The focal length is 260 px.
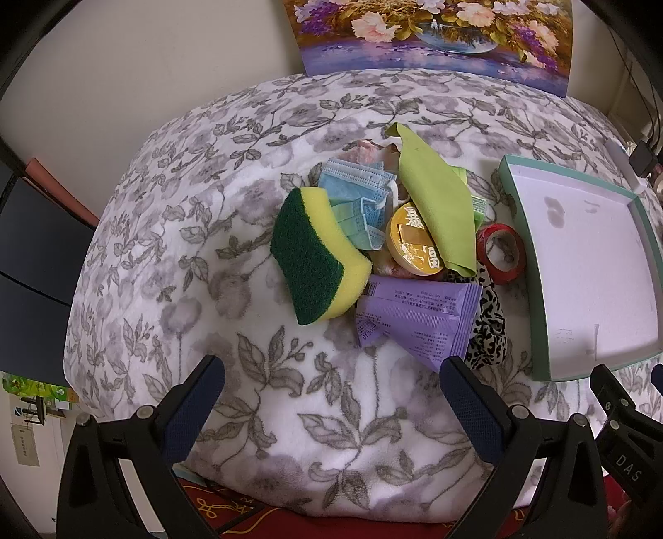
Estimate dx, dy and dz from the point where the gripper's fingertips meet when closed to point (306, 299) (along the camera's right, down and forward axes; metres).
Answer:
(-0.017, -0.024, 0.055)

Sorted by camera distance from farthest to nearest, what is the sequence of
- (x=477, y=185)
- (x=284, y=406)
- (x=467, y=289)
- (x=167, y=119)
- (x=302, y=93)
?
(x=167, y=119), (x=302, y=93), (x=477, y=185), (x=284, y=406), (x=467, y=289)

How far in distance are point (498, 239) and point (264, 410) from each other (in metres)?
0.270

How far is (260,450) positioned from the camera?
18.7 centimetres

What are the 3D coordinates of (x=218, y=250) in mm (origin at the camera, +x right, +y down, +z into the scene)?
(-128, -40, 271)

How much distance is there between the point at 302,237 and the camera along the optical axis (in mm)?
182

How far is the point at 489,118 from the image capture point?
0.262 m

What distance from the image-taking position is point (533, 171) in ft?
0.671

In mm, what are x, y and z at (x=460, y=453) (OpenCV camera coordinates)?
(105, 136, 152)

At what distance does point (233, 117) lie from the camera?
15.03 inches

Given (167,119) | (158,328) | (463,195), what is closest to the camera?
(463,195)

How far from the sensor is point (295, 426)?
0.624ft

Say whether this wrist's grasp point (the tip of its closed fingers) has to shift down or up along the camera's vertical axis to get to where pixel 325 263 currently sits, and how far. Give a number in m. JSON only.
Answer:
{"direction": "up", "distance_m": 0.048}

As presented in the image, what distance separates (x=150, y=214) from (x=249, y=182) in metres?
0.206

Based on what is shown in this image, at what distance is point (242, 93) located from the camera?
0.426 m

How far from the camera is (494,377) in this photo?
0.551 feet

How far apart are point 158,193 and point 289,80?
34.6 cm

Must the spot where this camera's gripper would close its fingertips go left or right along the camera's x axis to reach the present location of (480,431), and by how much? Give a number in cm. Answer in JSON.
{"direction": "right", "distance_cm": 5.2}

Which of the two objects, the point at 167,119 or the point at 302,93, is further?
the point at 167,119

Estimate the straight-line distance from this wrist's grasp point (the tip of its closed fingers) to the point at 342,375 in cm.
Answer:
7.9

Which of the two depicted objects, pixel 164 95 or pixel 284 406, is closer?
pixel 284 406

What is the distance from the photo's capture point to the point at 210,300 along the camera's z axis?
250mm

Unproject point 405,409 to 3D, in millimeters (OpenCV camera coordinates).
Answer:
(59, 98, 177)

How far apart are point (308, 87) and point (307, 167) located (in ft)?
0.787

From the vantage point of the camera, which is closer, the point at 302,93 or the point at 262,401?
the point at 262,401

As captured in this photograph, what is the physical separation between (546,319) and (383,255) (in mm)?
142

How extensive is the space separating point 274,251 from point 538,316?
236 millimetres
